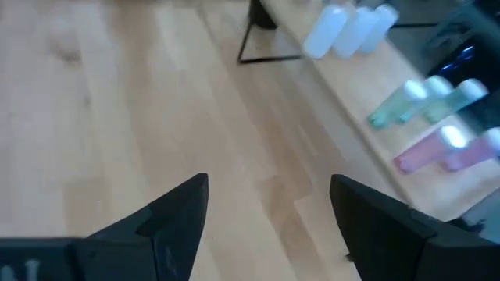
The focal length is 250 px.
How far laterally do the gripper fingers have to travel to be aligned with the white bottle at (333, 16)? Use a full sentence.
The lateral offset of the white bottle at (333, 16) from the gripper fingertips is 8.9 centimeters to the right.

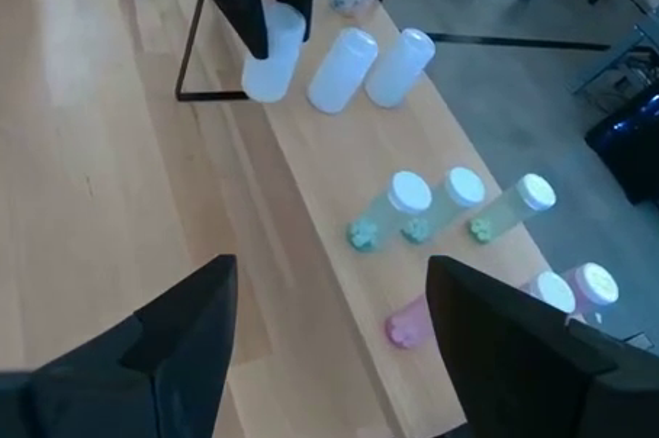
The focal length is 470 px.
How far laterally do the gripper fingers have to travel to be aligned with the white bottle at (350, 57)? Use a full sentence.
The lateral offset of the white bottle at (350, 57) from the gripper fingertips is 3.7 centimeters to the right.

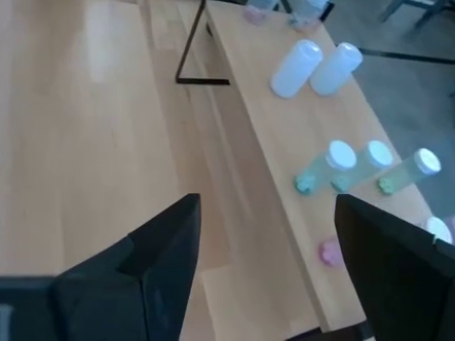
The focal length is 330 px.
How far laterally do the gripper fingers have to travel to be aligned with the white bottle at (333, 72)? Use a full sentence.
The lateral offset of the white bottle at (333, 72) from the gripper fingertips is 10.4 centimeters to the right.

